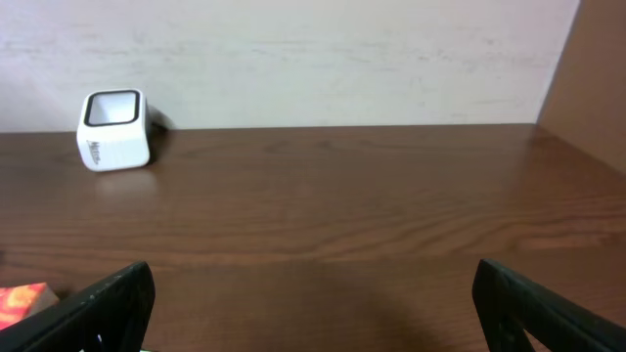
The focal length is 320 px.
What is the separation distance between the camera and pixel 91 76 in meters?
0.536

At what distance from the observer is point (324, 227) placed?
1.202 feet

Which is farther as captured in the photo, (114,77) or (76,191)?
(114,77)

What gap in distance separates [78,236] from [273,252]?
0.217 m

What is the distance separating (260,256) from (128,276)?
24.8cm

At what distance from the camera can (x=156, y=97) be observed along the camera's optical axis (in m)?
0.565

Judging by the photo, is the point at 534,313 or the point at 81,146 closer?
the point at 534,313

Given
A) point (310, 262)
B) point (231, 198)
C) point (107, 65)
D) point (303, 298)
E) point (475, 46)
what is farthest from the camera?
point (475, 46)

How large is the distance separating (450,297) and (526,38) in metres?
0.532

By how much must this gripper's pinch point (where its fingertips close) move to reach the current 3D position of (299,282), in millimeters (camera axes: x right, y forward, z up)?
(-10, 203, -66)

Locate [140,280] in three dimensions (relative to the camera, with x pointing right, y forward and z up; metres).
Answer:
(-0.047, 0.086, -0.029)

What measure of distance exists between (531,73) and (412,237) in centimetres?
48.3

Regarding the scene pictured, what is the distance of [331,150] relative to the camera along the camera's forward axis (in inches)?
21.10

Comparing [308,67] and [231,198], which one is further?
[308,67]

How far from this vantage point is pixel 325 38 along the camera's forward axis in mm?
540

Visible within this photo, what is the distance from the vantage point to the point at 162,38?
1.695 feet

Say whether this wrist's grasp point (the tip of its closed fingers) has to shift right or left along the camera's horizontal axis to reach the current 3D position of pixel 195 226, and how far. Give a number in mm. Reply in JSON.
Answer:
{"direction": "left", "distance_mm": 132}

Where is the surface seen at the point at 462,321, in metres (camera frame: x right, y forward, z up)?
(0.128, 0.265, -0.123)

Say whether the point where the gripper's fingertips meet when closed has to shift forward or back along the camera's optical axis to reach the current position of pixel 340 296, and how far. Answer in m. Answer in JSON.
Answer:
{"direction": "forward", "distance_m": 0.190}

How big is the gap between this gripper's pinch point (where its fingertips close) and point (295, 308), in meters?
0.196

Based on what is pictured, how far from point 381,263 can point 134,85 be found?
19.95 inches

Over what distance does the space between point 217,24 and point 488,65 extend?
493 mm

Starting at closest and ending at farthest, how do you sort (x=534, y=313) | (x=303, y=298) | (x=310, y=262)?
(x=534, y=313), (x=303, y=298), (x=310, y=262)

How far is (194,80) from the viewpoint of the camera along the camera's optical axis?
556 mm

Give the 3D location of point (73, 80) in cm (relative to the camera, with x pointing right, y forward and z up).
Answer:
(-40.4, 53.7, 16.1)

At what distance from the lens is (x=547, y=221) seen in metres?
0.385

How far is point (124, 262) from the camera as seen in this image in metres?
0.313
